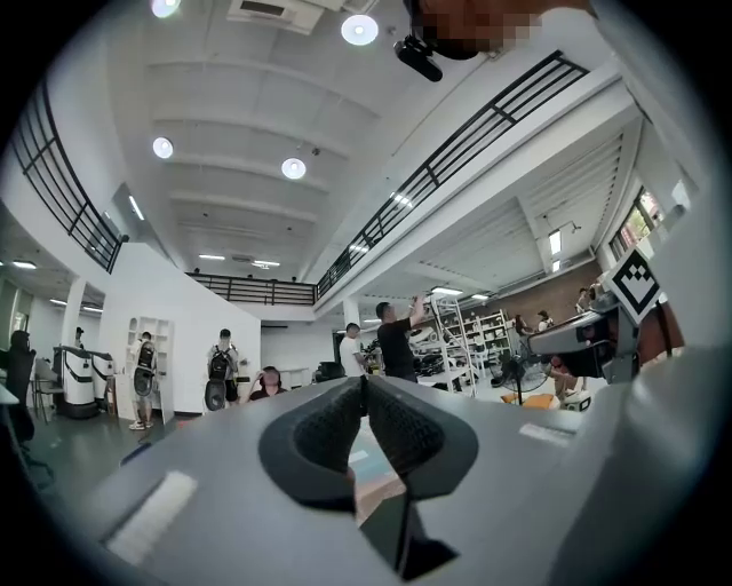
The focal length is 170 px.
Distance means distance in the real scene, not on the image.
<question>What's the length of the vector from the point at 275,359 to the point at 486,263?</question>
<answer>About 267.3 inches.</answer>
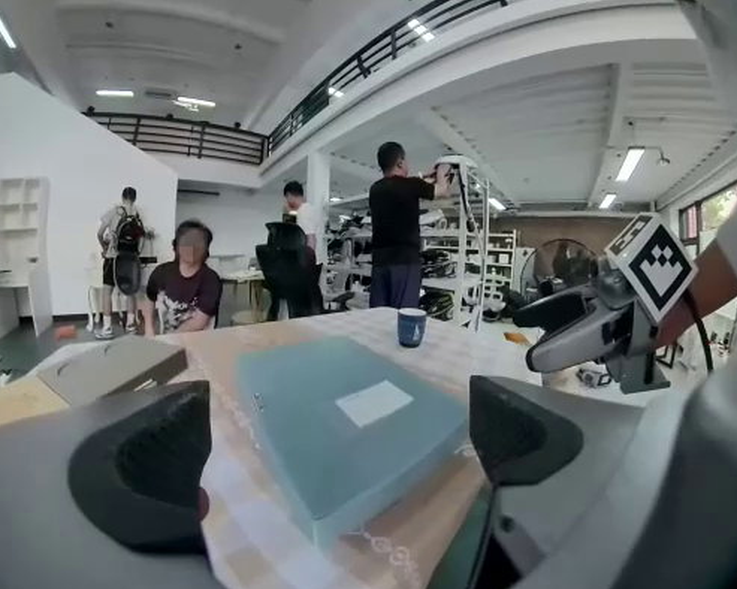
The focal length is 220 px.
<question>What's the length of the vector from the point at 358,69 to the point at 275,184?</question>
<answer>About 118.8 inches.</answer>
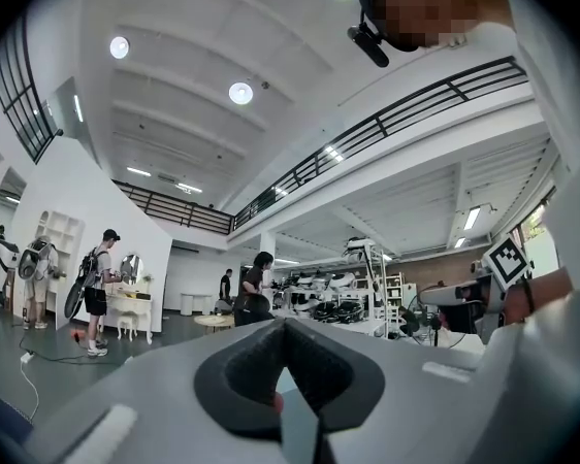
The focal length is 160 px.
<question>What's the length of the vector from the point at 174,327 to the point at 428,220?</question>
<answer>About 261.1 inches.</answer>
